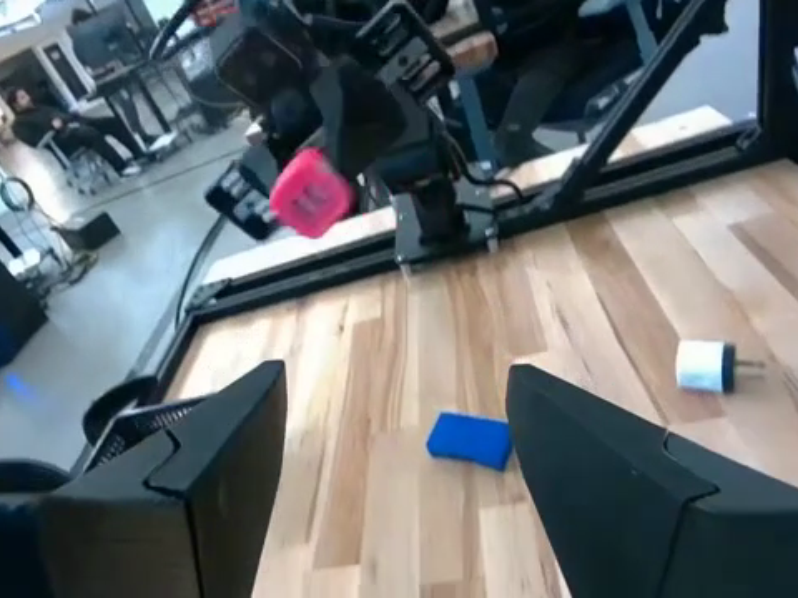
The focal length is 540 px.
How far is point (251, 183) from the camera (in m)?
0.352
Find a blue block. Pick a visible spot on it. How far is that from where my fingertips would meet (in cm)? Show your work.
Where the fingertips would meet: at (402, 397), depth ~ 11.0 cm
Blue block: at (469, 439), depth ~ 41.0 cm
Forward = object depth - fingertip depth = 41.0 - 11.0 = 30.0 cm
Right of the fingertips ~ 7.9 cm
Down from the fingertips ~ 8.5 cm
Straight-line distance = sqrt(forward**2 + right**2 + down**2) = sqrt(30.0**2 + 7.9**2 + 8.5**2) = 32.2 cm
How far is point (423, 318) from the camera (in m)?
0.577
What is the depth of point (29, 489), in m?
0.337
